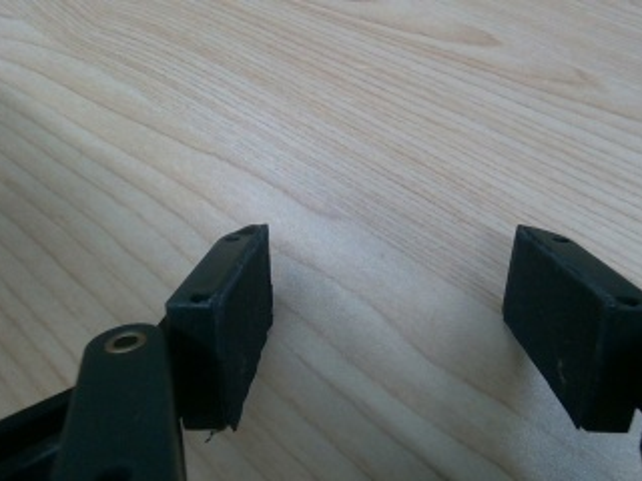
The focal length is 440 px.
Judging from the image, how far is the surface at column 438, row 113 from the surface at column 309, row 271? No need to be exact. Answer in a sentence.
The segment joining the surface at column 438, row 113 and the surface at column 309, row 271 has a length of 68 millimeters.
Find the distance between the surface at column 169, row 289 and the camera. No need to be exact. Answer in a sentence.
The estimated depth of the surface at column 169, row 289 from the camera is 114 millimeters.
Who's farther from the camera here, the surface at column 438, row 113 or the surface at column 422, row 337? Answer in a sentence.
Checking the surface at column 438, row 113 against the surface at column 422, row 337, the farther from the camera turns out to be the surface at column 438, row 113.
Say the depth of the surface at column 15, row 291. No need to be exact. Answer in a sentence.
The z-distance from the camera to the surface at column 15, row 291 is 116 millimeters.
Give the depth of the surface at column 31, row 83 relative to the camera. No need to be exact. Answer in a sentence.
The surface at column 31, row 83 has a depth from the camera of 156 millimeters.
